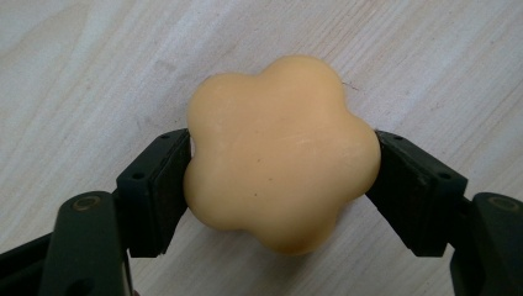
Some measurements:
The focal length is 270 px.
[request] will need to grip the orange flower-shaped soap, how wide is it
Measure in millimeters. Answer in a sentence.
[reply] The orange flower-shaped soap is roughly 55 mm across.
